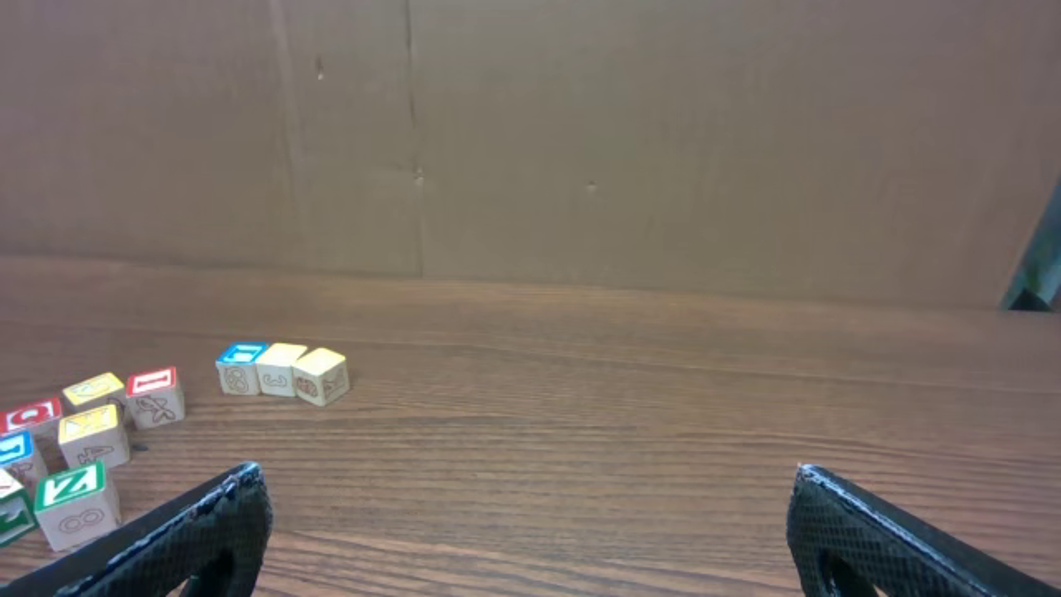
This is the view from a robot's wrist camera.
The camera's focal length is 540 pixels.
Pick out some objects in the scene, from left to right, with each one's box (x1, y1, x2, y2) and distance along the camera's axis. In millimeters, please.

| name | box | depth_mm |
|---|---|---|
| wooden alphabet block | [0, 396, 63, 458] | 351 |
| wooden alphabet block | [35, 461, 121, 552] | 293 |
| wooden alphabet block | [60, 405, 129, 468] | 340 |
| wooden alphabet block | [63, 371, 129, 423] | 381 |
| wooden alphabet block | [128, 366, 186, 430] | 387 |
| wooden alphabet block | [216, 342, 269, 395] | 421 |
| wooden alphabet block | [255, 343, 307, 396] | 417 |
| wooden alphabet block | [293, 348, 350, 406] | 409 |

